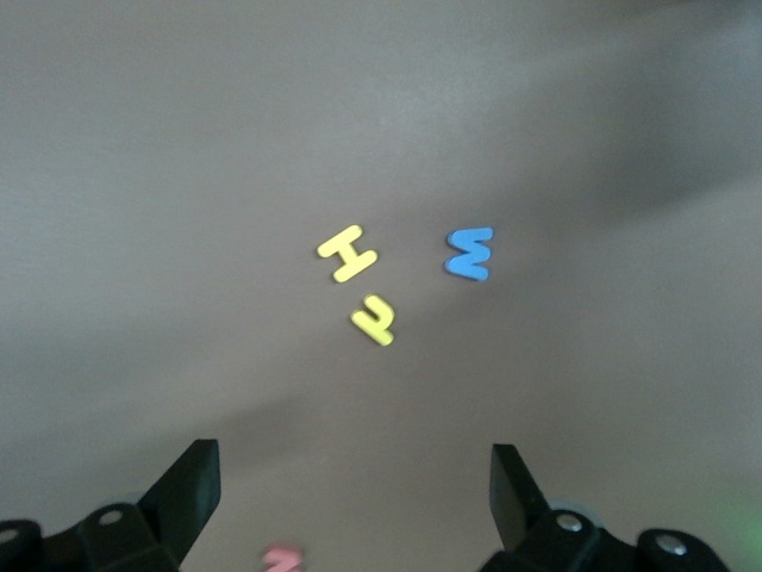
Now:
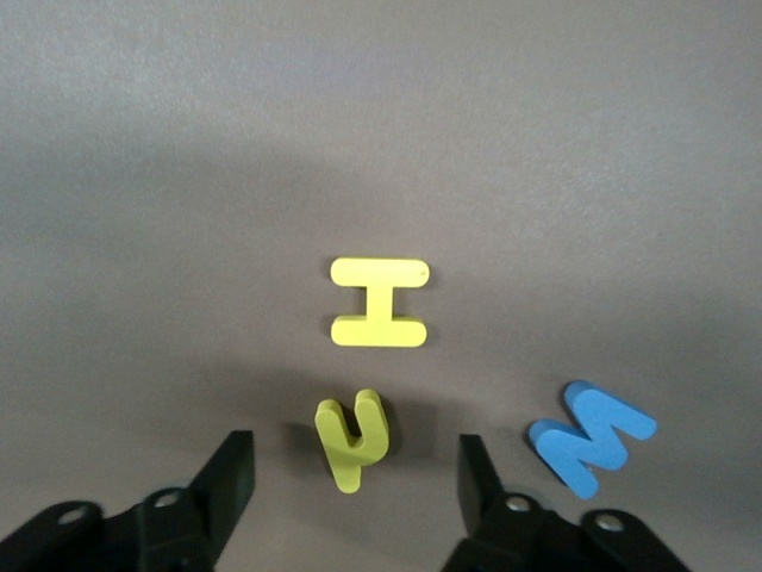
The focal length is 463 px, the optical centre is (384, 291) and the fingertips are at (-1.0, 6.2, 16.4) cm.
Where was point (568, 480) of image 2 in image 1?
[473, 276]
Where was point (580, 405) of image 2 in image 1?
[455, 241]
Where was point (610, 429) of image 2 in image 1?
[475, 243]
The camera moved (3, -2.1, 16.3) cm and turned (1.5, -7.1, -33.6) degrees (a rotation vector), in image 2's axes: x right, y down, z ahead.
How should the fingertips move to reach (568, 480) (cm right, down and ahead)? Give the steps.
Same point in image 1: (473, 276)
Lens distortion: small
Without the rotation = (473, 276) rotated by (-1.5, 7.1, 33.6) degrees = (521, 357)
Shift in y = 357 - 480 = -123 px
Pixels from centre = 357 - 291 = 66 px
Depth = (focal length * move down - pixels from centre * move ahead) / shift = (463 * (-2.1) - 66 * 16.3) / (-123) = (-972.3 - 1075.8) / (-123) = -2048.1 / (-123) = 16.7 cm
Right of the camera = (x - centre x) * depth / focal length = (568 - 384) * 16.7 / 463 = 6.6 cm
Down from the camera = (y - centre y) * depth / focal length = (480 - 291) * 16.7 / 463 = 6.8 cm
Offset = (right, down, depth) - fingertips = (6.6, 6.8, 16.7) - (-1.0, 6.2, 16.4) = (7.6, 0.6, 0.3) cm
Between the fingers? no
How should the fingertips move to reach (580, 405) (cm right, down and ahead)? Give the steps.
Same point in image 1: (455, 241)
Lens distortion: small
Without the rotation = (455, 241) rotated by (-1.5, 7.1, 33.6) degrees = (525, 317)
Shift in y = 317 - 405 = -88 px
Pixels from centre = 317 - 291 = 26 px
Depth = (focal length * move down - pixels from centre * move ahead) / shift = (463 * (-2.1) - 26 * 16.3) / (-88) = (-972.3 - 423.8) / (-88) = -1396.1 / (-88) = 15.9 cm
Right of the camera = (x - centre x) * depth / focal length = (580 - 384) * 15.9 / 463 = 6.7 cm
Down from the camera = (y - centre y) * depth / focal length = (405 - 291) * 15.9 / 463 = 3.9 cm
Offset = (right, down, depth) - fingertips = (6.7, 3.9, 15.9) - (-1.0, 6.2, 16.4) = (7.7, -2.3, -0.5) cm
Between the fingers? no
